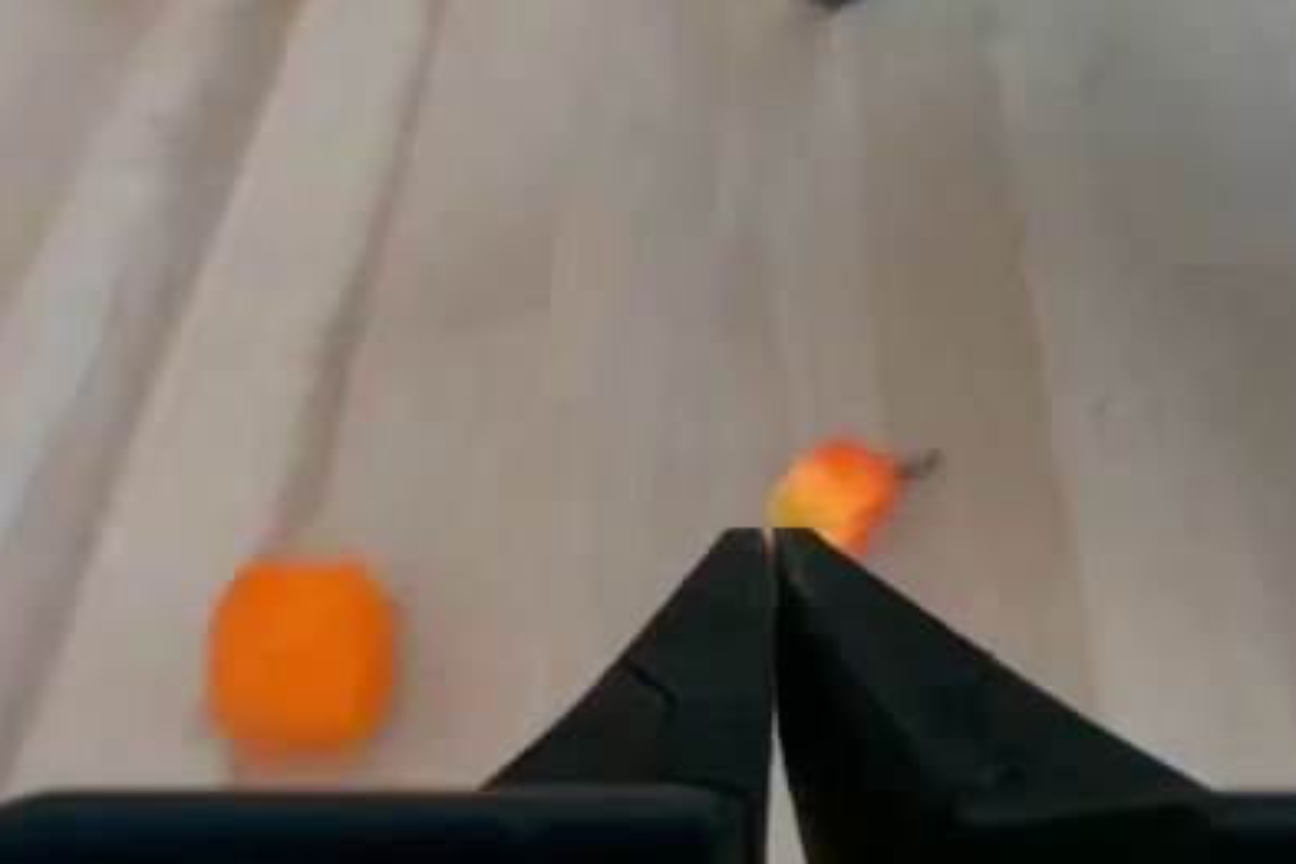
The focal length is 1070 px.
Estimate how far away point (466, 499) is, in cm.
26.0
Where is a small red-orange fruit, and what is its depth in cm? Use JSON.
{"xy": [839, 489], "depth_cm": 24.1}
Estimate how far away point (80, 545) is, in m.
0.245
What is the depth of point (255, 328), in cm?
28.3
